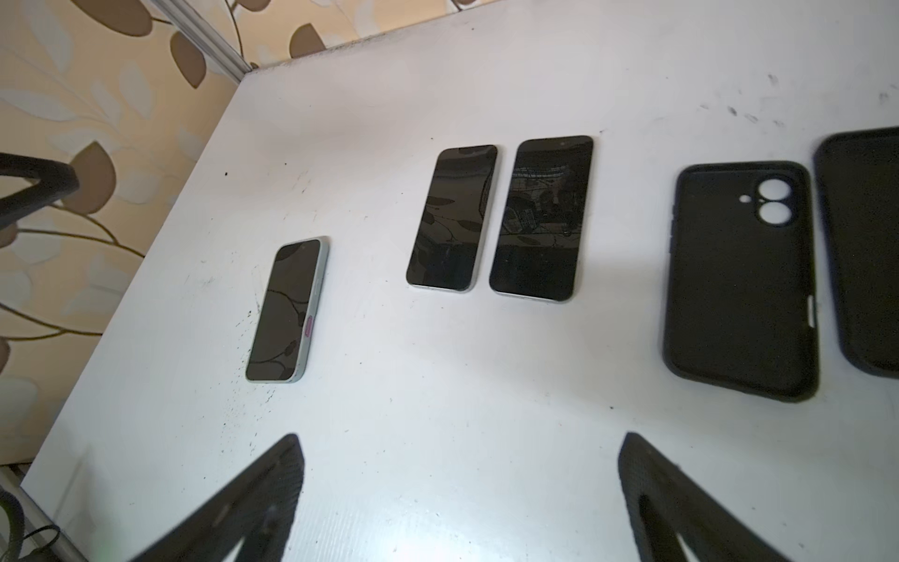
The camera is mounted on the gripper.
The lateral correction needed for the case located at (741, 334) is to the right.
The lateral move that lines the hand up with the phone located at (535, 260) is 65 mm to the right.
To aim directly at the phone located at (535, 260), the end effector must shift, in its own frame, down.
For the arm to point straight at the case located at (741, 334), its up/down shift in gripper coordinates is 33 mm down.
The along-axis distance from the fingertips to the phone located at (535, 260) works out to 176 mm.
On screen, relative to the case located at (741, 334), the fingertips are lower.
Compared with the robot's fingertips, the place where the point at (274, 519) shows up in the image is lower.
